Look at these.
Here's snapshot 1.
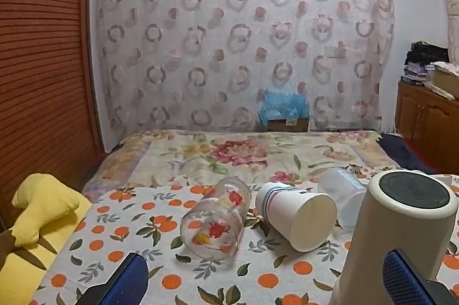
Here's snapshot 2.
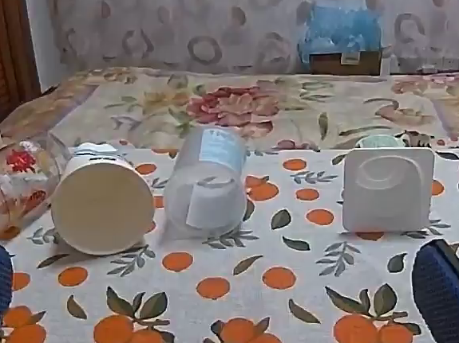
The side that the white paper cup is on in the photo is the left.
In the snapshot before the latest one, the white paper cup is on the right.
